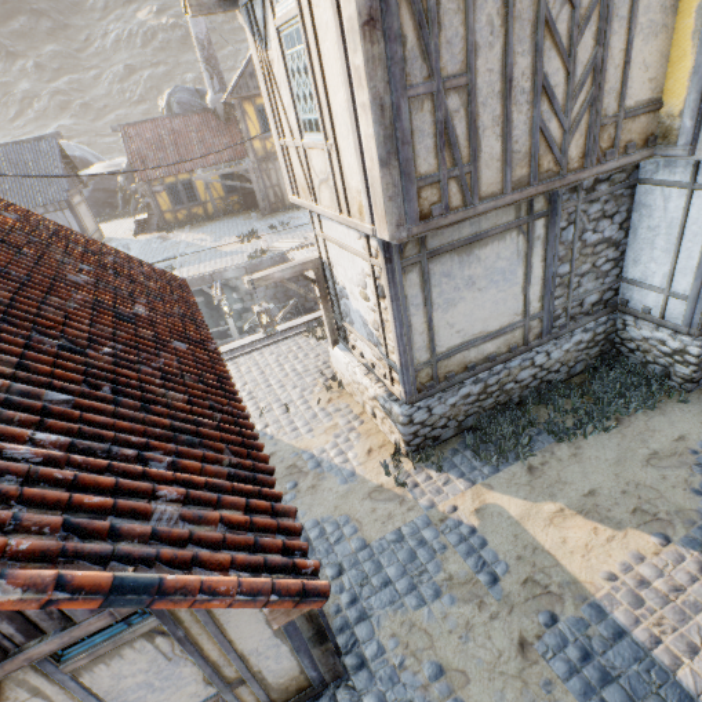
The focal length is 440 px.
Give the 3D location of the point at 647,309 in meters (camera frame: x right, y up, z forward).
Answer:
(5.62, 0.75, 8.21)

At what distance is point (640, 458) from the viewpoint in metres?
6.79

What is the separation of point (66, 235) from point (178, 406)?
5.21m

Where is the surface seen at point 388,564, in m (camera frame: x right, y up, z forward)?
(0.54, -3.07, 6.08)

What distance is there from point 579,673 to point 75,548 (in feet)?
17.1

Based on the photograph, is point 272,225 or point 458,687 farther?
point 272,225

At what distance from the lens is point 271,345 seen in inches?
497

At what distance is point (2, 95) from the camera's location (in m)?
79.0

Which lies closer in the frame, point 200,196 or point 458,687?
point 458,687

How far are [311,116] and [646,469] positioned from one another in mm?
7235

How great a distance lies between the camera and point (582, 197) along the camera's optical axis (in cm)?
728

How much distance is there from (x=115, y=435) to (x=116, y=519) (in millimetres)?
822

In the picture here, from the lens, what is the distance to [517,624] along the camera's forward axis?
199 inches

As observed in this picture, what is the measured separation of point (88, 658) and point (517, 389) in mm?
7373

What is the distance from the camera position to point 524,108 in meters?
5.56

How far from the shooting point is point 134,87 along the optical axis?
80.1 m

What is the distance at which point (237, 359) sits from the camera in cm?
1230

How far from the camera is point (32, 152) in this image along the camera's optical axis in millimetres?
26373

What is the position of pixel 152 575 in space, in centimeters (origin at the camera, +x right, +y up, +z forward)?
(-102, -117, 223)

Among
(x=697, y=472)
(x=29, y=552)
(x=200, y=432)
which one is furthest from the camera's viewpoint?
(x=697, y=472)

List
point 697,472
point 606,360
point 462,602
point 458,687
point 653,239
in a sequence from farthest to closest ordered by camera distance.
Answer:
point 606,360 > point 653,239 > point 697,472 > point 462,602 > point 458,687

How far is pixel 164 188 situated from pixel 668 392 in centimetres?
2787

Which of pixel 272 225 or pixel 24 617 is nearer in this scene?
pixel 24 617
